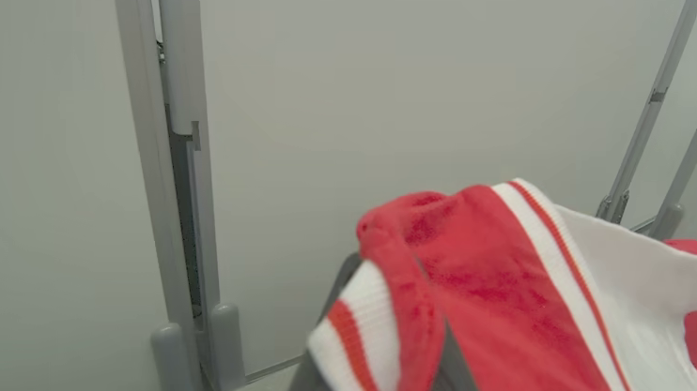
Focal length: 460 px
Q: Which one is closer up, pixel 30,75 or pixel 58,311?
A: pixel 30,75
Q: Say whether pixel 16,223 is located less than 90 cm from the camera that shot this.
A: yep
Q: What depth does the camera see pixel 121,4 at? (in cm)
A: 36.0 cm
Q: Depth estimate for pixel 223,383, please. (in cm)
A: 54.9 cm
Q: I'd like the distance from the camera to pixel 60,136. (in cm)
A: 37.3 cm
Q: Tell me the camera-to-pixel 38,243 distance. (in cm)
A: 39.5 cm
